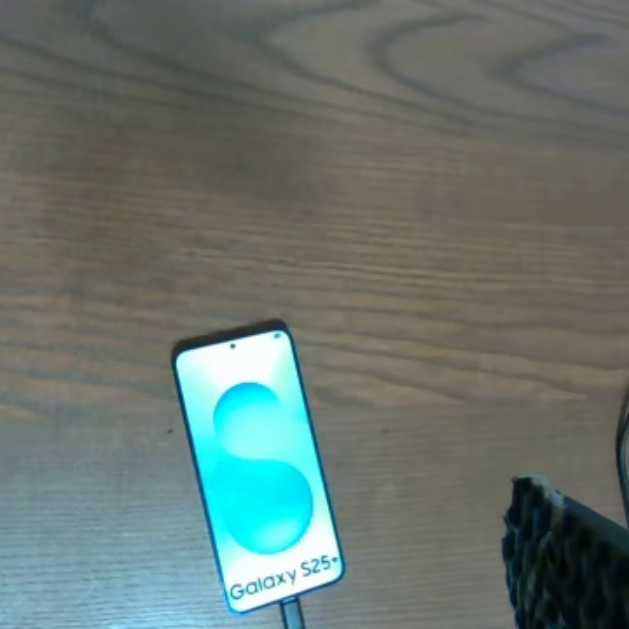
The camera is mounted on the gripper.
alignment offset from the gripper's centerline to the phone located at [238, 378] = 0.4 cm left, 11.1 cm down.
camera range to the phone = 33.9 cm.
